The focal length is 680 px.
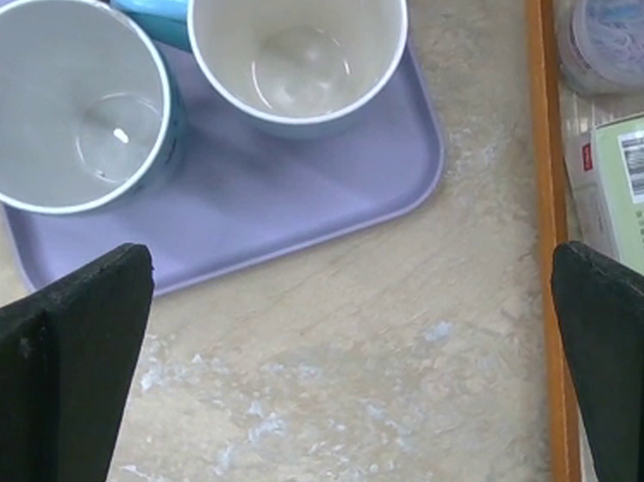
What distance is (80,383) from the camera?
11.6 cm

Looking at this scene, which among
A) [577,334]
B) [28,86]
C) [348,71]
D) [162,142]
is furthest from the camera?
[348,71]

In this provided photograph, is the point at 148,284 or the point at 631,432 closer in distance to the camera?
the point at 631,432

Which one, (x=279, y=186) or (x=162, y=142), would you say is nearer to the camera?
(x=162, y=142)

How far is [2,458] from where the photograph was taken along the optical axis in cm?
9.3

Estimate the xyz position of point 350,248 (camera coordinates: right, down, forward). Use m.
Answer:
(0.015, 0.004, 0.356)

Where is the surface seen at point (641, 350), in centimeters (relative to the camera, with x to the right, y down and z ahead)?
(4.9, 1.7, 10.3)

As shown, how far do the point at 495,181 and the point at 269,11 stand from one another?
14.8cm

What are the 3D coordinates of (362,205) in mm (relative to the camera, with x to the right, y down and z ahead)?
(21, -19, 353)

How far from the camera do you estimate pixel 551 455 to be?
36.0cm

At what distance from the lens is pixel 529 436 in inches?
14.19

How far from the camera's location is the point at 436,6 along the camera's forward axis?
0.356 m

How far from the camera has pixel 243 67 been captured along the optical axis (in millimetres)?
329

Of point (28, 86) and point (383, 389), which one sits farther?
point (383, 389)

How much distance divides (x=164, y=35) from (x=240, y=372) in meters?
0.175

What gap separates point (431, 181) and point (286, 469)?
0.165 metres

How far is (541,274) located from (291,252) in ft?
0.427

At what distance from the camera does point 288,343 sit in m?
0.356

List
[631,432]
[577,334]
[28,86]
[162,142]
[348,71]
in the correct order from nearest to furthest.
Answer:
[631,432], [577,334], [162,142], [28,86], [348,71]

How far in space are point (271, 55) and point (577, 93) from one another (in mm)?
164

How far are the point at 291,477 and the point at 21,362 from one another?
0.282 meters

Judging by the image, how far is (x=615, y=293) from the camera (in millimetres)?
112

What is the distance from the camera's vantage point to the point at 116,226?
35.0 centimetres
